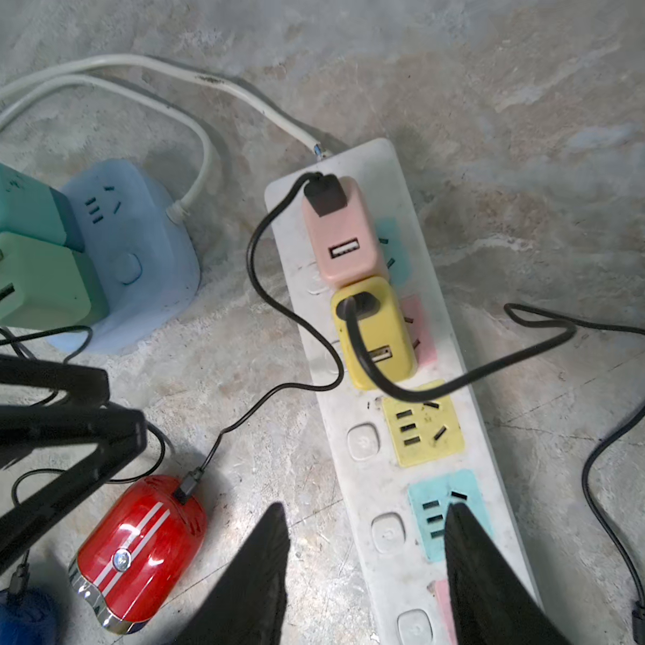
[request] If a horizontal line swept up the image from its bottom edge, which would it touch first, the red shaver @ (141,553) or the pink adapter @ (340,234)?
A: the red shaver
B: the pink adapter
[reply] A
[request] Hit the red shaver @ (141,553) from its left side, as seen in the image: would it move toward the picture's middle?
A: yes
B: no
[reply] A
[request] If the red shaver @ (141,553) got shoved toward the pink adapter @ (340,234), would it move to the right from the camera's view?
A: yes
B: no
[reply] A
